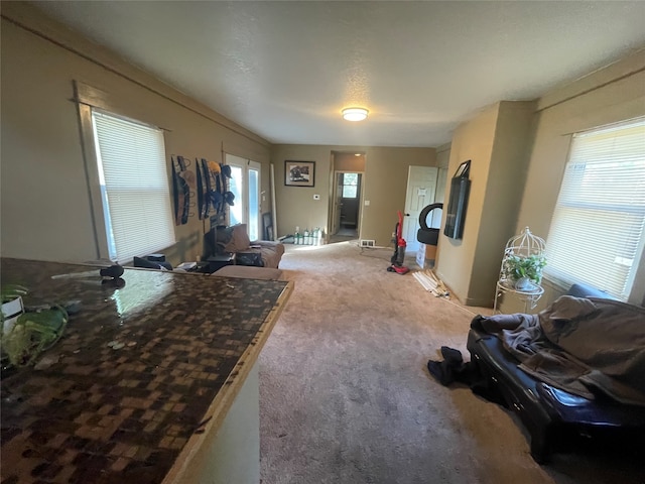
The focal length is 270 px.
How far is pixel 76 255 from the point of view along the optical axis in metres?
2.00

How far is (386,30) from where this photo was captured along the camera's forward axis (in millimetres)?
1667

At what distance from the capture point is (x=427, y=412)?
1.79 meters

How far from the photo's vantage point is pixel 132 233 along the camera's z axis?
2.52 meters

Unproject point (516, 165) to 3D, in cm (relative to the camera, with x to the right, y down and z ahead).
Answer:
(216, -85, 305)

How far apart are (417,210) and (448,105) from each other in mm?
3165

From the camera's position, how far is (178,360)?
0.71 metres

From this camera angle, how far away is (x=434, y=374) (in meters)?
2.13

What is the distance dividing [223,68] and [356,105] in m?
1.48

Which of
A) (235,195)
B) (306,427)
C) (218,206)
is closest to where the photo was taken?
(306,427)

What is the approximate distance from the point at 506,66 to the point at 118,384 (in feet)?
9.49

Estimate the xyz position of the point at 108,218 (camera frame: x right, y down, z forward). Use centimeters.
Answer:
(-177, -20, 227)

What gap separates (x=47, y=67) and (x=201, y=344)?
2207mm

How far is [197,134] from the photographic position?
11.4 feet

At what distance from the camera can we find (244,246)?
167 inches

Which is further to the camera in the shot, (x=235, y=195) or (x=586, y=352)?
(x=235, y=195)

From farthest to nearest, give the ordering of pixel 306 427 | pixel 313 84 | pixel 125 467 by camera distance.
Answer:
pixel 313 84 → pixel 306 427 → pixel 125 467

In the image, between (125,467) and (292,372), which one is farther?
(292,372)

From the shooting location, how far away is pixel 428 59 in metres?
2.00

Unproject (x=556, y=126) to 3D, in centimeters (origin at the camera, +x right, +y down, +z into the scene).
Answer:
(224, -110, 261)

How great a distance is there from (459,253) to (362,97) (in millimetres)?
2401

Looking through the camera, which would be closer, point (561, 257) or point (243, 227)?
point (561, 257)

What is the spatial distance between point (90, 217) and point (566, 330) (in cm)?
352
